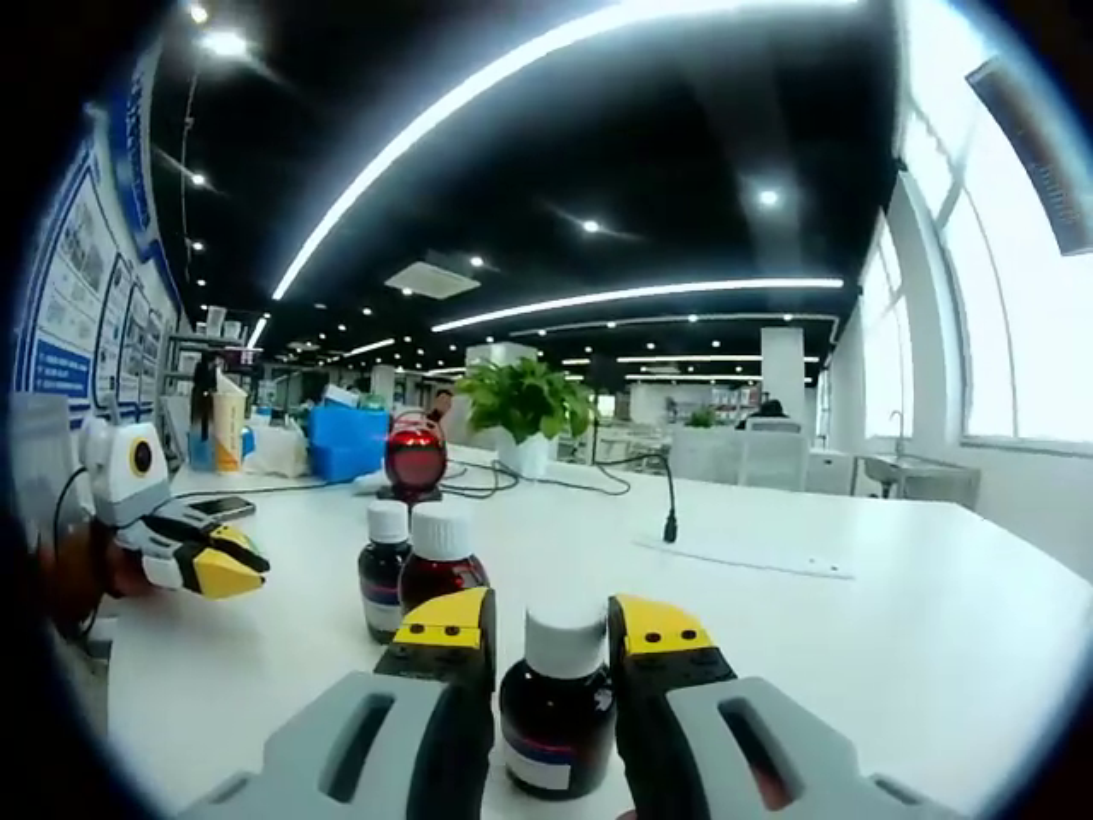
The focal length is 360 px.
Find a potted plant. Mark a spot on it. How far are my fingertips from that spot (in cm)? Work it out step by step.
Where the fingertips would meet: pixel (594, 568), depth ~ 12.8 cm
Potted plant: pixel (525, 400), depth ~ 87.6 cm
Ahead = object depth - fingertip depth = 87.6 - 12.8 = 74.8 cm
Right of the fingertips ~ -10.6 cm
Down from the fingertips ~ -10.6 cm
Straight-line distance = sqrt(ahead**2 + right**2 + down**2) = sqrt(74.8**2 + (-10.6)**2 + (-10.6)**2) = 76.3 cm
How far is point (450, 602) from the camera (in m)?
0.092
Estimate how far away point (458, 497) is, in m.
0.656
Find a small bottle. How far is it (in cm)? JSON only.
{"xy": [385, 554], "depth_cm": 20.0}
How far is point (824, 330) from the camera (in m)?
4.296
